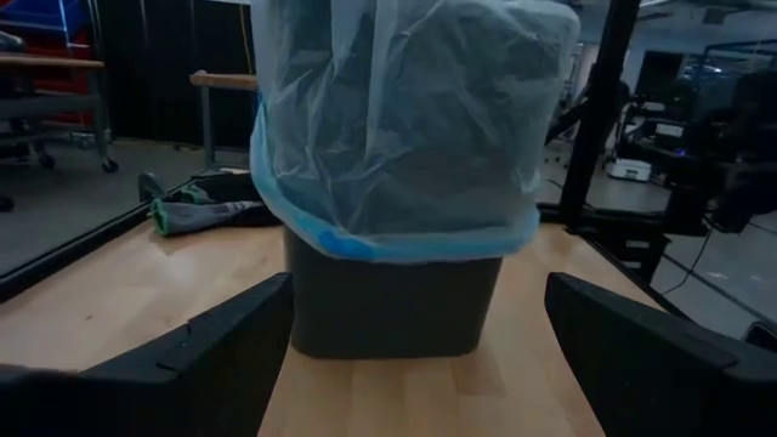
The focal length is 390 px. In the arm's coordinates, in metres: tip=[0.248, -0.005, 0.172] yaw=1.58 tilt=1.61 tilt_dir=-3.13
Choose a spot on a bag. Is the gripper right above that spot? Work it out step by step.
Bag: at (410, 84)
Spot straight below the gripper: below the picture
Gap right in the picture: about -0.005 m
Gap up in the picture: about 0.154 m
Picture right, in the arm's axes = (cos(yaw), sin(yaw)) = (cos(1.58), sin(1.58)) = (-0.009, 1.000)
Picture up, in the arm's axes = (-sin(yaw), cos(yaw)) = (-1.000, -0.009)
Move = gap right * picture right + gap up * picture up = -0.005 * (-0.009, 1.000) + 0.154 * (-1.000, -0.009) = (-0.154, -0.006) m
New position = tip + move = (0.248, -0.005) + (-0.154, -0.006) = (0.094, -0.011) m
Distance to move = sqrt((-0.154)^2 + (-0.006)^2) = 0.154 m
Lined up (within 0.02 m)? 0.154 >= 0.02, so no
